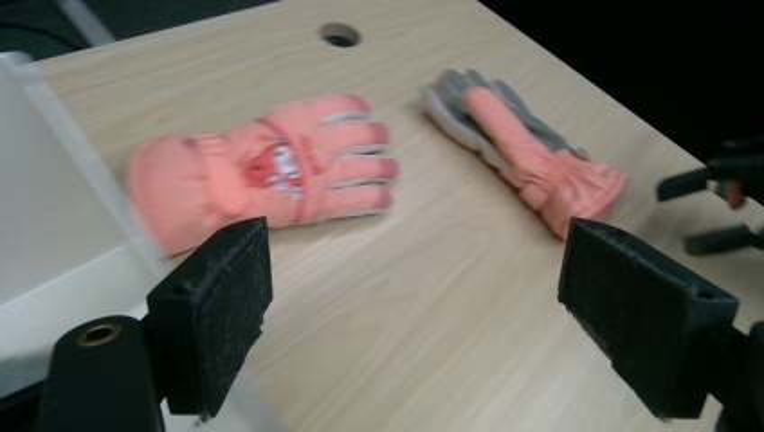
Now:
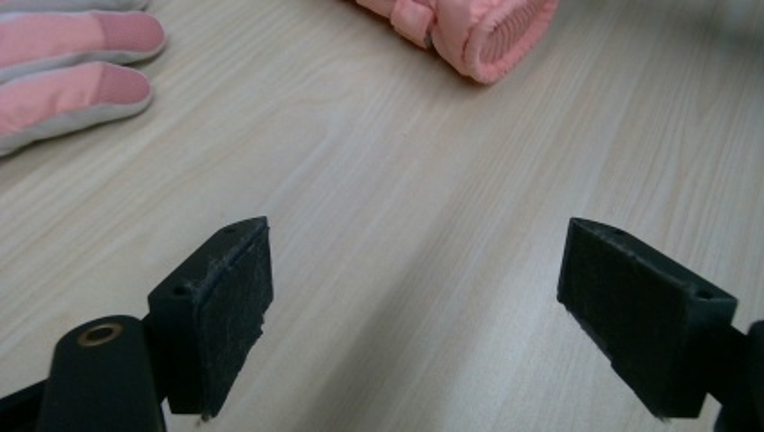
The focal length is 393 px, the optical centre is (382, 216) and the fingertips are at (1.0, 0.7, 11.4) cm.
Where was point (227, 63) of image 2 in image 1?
[426, 193]
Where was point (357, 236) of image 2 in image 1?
[489, 313]
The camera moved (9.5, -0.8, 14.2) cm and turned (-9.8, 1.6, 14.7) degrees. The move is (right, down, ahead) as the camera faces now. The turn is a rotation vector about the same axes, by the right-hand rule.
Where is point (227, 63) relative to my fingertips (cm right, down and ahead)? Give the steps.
In image 1: (426, 193)
Lens distortion: small
With the camera's turn undone = (426, 193) rotated by (9.8, -1.6, -14.7) degrees = (400, 116)
Shift in x = 400 - 227 = 173 px
Pixels from centre = 400 - 382 = 18 px
Depth = (focal length · move right - pixels from centre · move ahead) / shift = (393 · 9.5 - 18 · 14.2) / 173 = (3733.5 - 255.6) / 173 = 3477.9 / 173 = 20.1 cm
Right of the camera = (x - centre x) · depth / focal length = (227 - 382) · 20.1 / 393 = -7.9 cm
Down from the camera = (y - centre y) · depth / focal length = (63 - 216) · 20.1 / 393 = -7.8 cm
Offset = (right, down, depth) - fingertips = (-7.9, -7.8, 20.1) - (1.0, 0.7, 11.4) = (-8.9, -8.5, 8.7) cm
Between the fingers? no
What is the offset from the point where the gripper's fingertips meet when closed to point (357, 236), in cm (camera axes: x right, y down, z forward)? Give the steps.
In image 1: (489, 313)
Lens distortion: small
With the camera's turn undone = (489, 313) rotated by (9.8, -1.6, -14.7) degrees = (487, 216)
Shift in x = 487 - 357 = 130 px
Pixels from centre = 487 - 382 = 105 px
Depth = (focal length · move right - pixels from centre · move ahead) / shift = (393 · 9.5 - 105 · 14.2) / 130 = (3733.5 - 1491) / 130 = 2242.5 / 130 = 17.2 cm
Right of the camera = (x - centre x) · depth / focal length = (357 - 382) · 17.2 / 393 = -1.1 cm
Down from the camera = (y - centre y) · depth / focal length = (236 - 216) · 17.2 / 393 = 0.9 cm
Offset = (right, down, depth) - fingertips = (-1.1, 0.9, 17.2) - (1.0, 0.7, 11.4) = (-2.1, 0.2, 5.8) cm
Between the fingers? no
